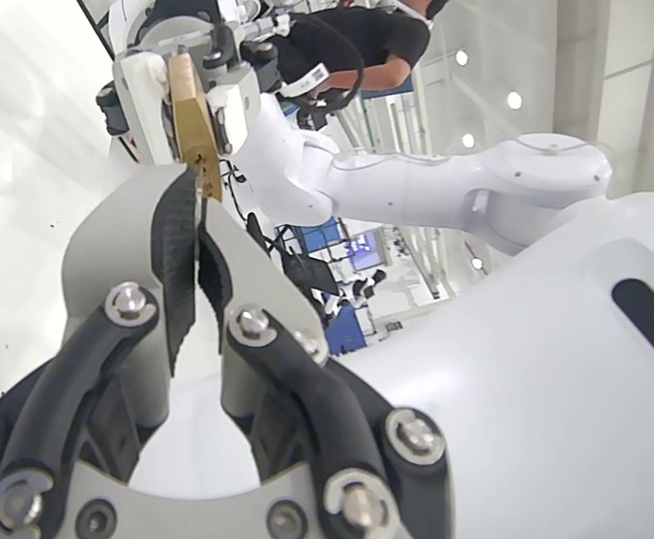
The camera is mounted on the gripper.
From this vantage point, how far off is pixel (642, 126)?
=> 463.8 cm
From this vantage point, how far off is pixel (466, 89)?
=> 580.5 cm
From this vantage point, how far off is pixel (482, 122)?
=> 594.8 cm
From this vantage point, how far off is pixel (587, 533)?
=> 33.1 cm
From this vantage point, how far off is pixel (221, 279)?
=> 10.4 cm
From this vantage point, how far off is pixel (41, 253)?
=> 32.5 cm
